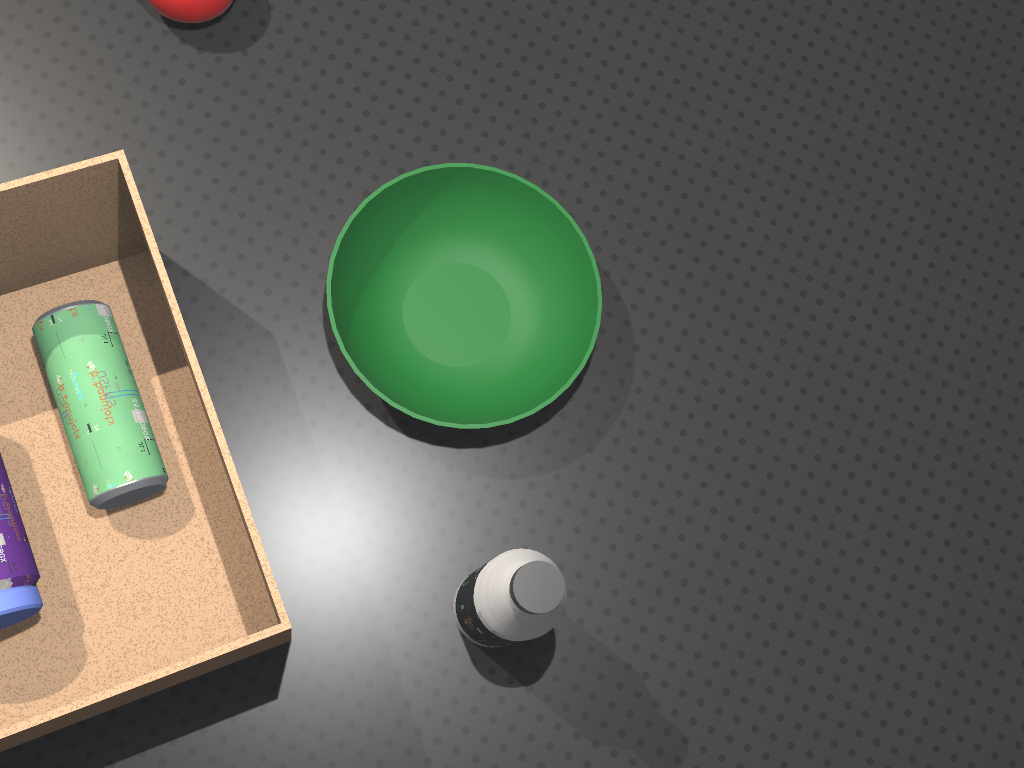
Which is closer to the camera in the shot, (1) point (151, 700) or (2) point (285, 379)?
(1) point (151, 700)

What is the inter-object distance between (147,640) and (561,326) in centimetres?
36.1

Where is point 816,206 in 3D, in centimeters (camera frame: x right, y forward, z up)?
(24.3, 102.4, 14.1)

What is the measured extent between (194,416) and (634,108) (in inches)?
16.41

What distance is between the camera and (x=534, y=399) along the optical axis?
90.5 centimetres

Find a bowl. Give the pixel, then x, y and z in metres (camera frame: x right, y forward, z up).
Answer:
(464, 295), at (-0.035, 0.954, 0.066)

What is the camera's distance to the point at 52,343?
84.9 cm

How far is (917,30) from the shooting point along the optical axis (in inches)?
42.46

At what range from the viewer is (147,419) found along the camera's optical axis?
2.833 feet

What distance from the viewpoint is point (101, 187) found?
0.793m

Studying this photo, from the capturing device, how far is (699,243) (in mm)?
1000

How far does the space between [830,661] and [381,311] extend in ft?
1.363

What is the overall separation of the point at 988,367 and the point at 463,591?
1.523 ft

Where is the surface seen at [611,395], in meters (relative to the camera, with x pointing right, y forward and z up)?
(0.074, 0.959, -0.009)

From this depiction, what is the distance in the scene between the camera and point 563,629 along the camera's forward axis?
35.92 inches

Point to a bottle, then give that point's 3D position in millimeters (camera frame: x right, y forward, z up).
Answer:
[510, 599], at (-1, 754, -126)

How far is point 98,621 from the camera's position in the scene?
0.859m

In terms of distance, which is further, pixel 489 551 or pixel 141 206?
pixel 489 551

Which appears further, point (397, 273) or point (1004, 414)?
point (1004, 414)
